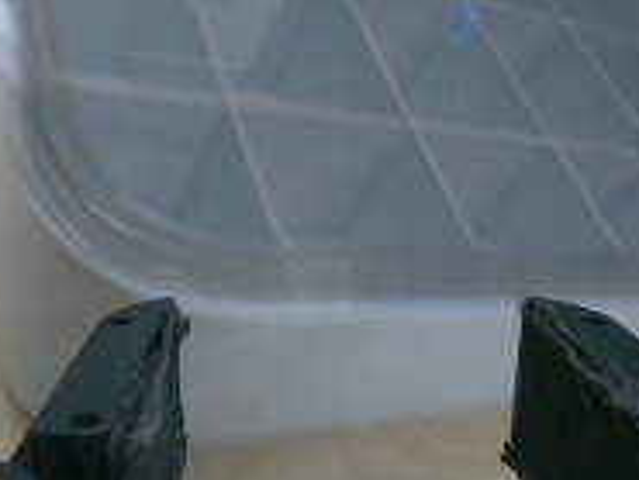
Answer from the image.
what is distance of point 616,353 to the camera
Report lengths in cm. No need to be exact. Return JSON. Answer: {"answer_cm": 9}
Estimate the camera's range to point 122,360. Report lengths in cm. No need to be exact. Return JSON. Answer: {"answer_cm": 8}
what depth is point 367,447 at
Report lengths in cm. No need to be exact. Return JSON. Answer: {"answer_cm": 23}
